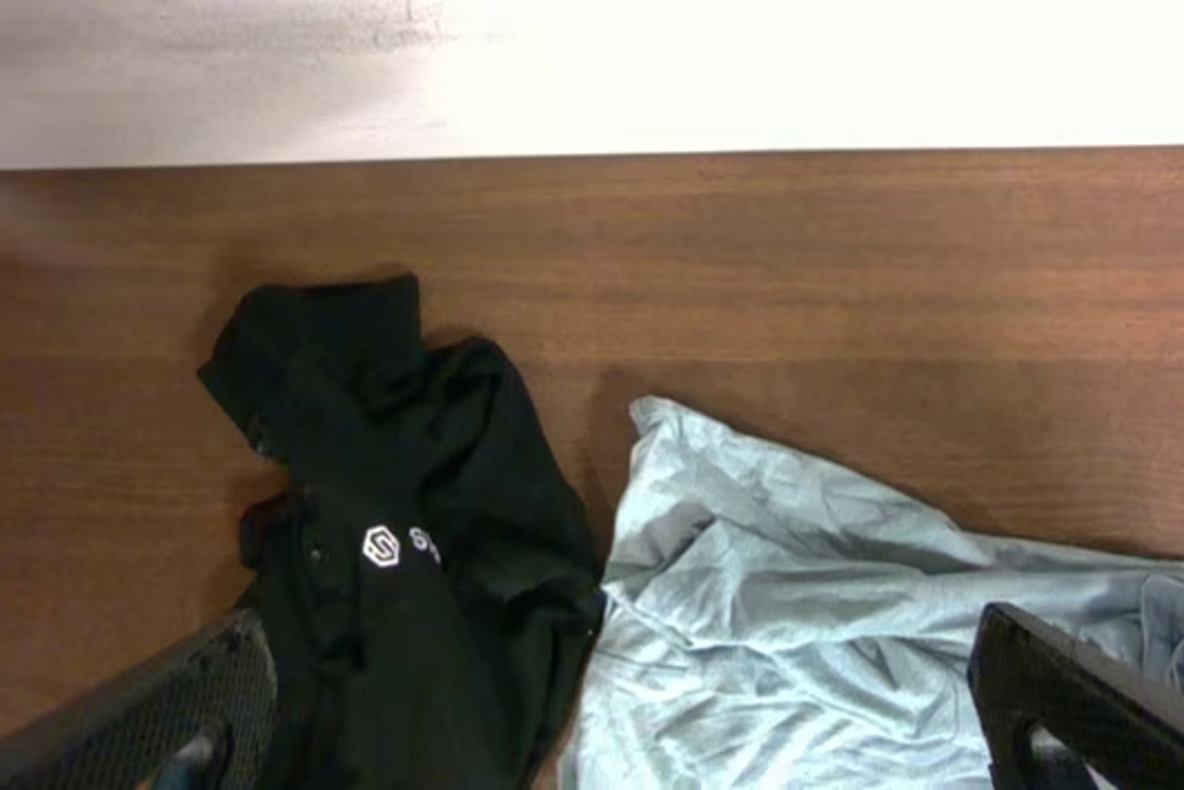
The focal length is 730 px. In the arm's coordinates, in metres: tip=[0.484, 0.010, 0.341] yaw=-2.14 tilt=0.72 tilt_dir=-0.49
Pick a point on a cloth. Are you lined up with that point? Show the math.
Cloth: pixel (426, 593)
Where the gripper would land if lowered straight down: (665, 601)
Offset right in the picture ≈ -0.125 m
Offset up in the picture ≈ 0.003 m
Picture right, in the arm's axes = (cos(yaw), sin(yaw)) = (cos(-2.14), sin(-2.14)) = (-0.539, -0.842)
Picture up, in the arm's axes = (-sin(yaw), cos(yaw)) = (0.842, -0.539)
Move = offset right × picture right + offset up × picture up = -0.125 × (-0.539, -0.842) + 0.003 × (0.842, -0.539) = (0.070, 0.104) m
Goal = tip + move = (0.484, 0.010) + (0.070, 0.104) = (0.554, 0.114) m
Length of the move = √(0.070² + 0.104²) = 0.125 m
Lined up (within 0.02 m)? 0.125 ≥ 0.02, so no
